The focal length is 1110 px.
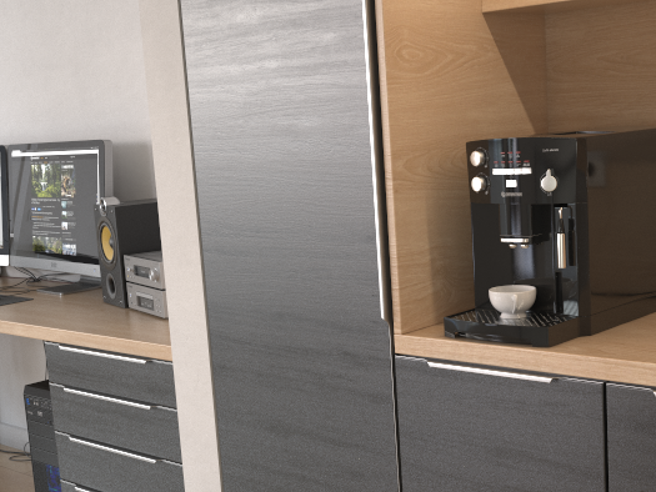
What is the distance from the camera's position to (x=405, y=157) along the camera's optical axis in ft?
7.60

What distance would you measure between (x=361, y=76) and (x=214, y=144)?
19.4 inches

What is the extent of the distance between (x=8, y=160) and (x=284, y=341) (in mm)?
2072

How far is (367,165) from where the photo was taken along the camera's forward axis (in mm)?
2329

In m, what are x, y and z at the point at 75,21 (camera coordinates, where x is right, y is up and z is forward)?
(-0.90, 0.79, 3.98)

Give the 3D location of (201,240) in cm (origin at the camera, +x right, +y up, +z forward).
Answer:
(-31, 1, 273)

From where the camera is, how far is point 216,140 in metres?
2.64

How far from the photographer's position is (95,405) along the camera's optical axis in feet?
10.4

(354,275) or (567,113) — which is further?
(567,113)

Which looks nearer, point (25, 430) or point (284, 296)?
point (284, 296)

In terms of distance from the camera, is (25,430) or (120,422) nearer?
(120,422)

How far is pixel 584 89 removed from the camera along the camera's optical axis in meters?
2.62

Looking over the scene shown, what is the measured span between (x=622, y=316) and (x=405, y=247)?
469 millimetres

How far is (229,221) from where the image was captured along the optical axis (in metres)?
2.65

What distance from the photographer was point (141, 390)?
3.00 m

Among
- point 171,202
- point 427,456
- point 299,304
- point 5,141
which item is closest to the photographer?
point 427,456

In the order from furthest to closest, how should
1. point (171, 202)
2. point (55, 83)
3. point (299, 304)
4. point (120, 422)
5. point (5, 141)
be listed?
point (5, 141), point (55, 83), point (120, 422), point (171, 202), point (299, 304)

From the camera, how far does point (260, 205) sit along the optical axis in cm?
257

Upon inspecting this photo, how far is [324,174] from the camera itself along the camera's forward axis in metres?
2.42

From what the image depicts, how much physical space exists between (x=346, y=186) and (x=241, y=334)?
52cm

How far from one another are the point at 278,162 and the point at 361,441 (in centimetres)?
65

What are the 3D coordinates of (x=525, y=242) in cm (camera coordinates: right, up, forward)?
(39, 1, 222)

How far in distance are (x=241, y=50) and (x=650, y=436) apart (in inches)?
49.0
